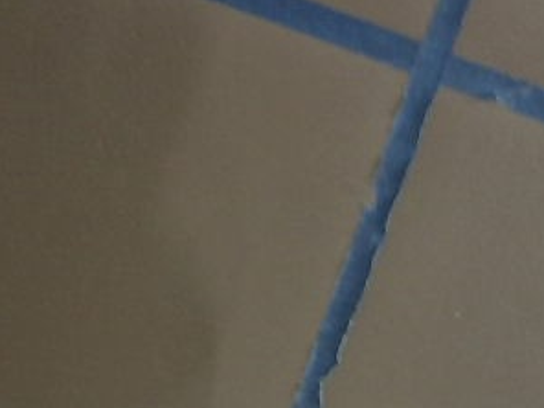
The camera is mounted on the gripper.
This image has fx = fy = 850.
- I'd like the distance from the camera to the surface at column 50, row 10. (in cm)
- 25.0 centimeters
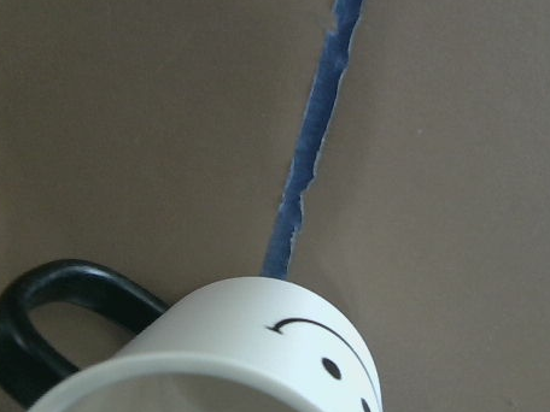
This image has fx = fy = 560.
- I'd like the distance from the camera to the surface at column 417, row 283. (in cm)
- 20.7 centimeters
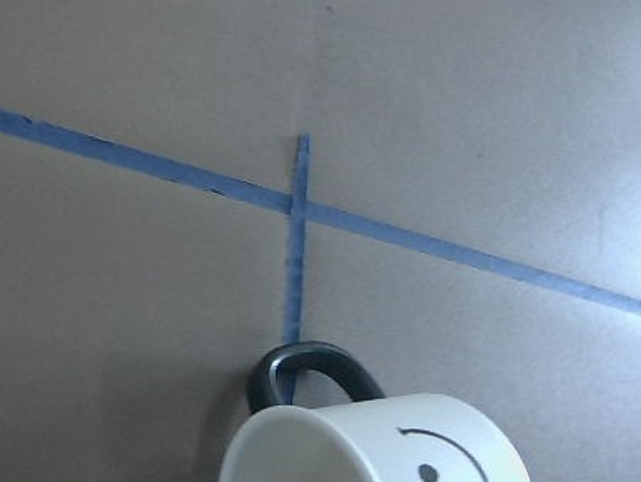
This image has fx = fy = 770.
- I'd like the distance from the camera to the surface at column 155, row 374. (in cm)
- 30.9 centimeters
